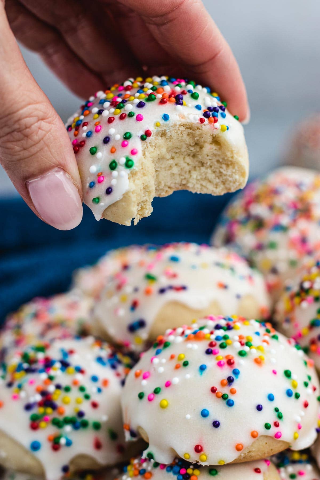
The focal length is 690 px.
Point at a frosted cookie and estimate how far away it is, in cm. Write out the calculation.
Position in the image: (155, 145)
Edges: (76, 157), (243, 134)
Span in pixels = √((243 - 76)² + (157 - 134)²) = 169 px
Physical span ≈ 4.6 cm
Distance = focal length × physical span / span in pixels = 690 × 4.6 / 169 = 18.8 cm
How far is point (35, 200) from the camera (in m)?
0.178
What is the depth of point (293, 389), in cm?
18.8
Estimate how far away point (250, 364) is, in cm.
18.7
